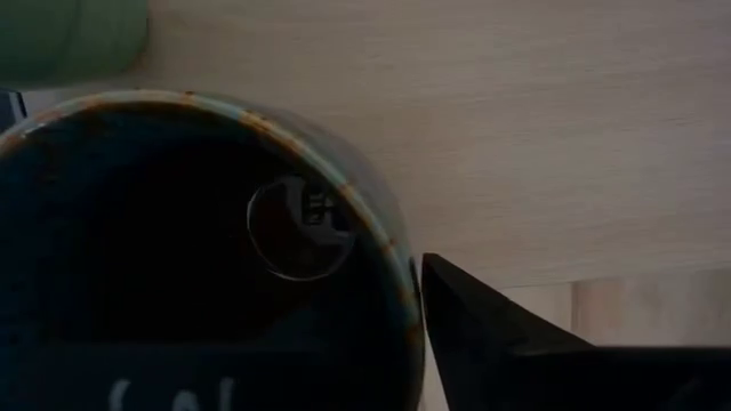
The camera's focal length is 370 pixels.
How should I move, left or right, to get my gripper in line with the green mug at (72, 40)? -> That's left.
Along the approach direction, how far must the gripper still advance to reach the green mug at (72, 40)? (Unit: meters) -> Roughly 0.044m.
